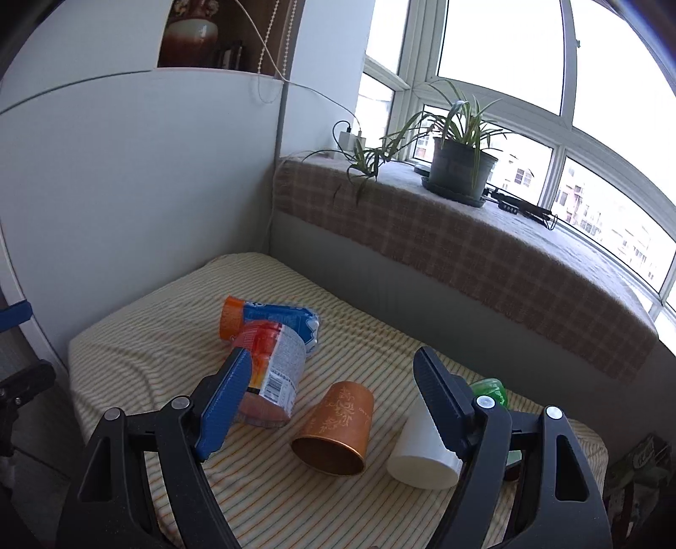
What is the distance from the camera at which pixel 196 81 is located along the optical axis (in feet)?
1.02

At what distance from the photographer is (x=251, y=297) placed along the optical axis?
412 millimetres

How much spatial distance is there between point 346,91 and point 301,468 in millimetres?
830

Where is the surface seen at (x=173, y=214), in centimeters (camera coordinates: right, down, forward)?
(-30.6, -12.9, 42.1)

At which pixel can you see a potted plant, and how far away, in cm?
[459, 169], 42.3 cm

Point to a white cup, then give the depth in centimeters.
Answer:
[421, 452], 17.4 centimeters

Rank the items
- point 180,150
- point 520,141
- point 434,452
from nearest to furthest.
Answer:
point 434,452, point 180,150, point 520,141

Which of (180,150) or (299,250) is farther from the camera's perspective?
(299,250)

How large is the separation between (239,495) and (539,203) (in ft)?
4.13

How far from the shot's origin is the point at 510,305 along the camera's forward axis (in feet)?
1.20

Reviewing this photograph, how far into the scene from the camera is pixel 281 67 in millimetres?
417

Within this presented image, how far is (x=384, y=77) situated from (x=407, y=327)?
89.3 cm

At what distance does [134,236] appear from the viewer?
0.37m

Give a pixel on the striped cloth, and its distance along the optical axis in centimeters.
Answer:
(147, 350), 27.8 centimeters

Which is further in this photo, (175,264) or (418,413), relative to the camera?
(175,264)

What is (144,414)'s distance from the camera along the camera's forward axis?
63 millimetres

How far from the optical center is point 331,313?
412 millimetres

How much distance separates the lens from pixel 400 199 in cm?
42.7

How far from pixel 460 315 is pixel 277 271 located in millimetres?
353

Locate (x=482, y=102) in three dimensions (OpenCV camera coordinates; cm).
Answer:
(62.0, -74.1, 75.3)

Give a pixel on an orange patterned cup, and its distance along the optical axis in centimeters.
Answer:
[333, 428], 19.1 centimeters

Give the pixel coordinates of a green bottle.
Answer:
(490,390)
